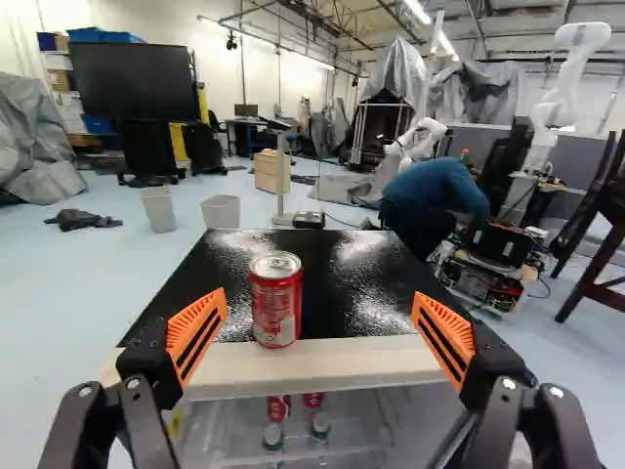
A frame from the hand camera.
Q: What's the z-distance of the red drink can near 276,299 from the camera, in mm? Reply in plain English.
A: Looking through the camera, the red drink can near 276,299 is about 261 millimetres away.
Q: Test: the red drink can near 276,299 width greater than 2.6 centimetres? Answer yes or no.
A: Yes
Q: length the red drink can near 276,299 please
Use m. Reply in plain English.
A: The physical length of the red drink can near 276,299 comes to roughly 0.117 metres.
